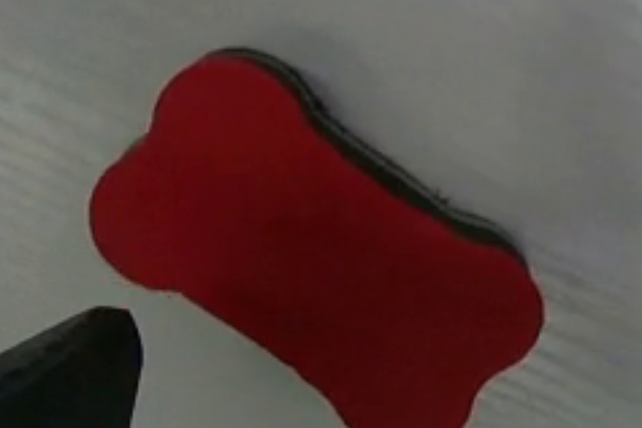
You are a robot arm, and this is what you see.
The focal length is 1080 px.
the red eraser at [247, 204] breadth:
3.8 cm
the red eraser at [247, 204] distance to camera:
17.3 cm
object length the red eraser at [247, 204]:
7.0 cm
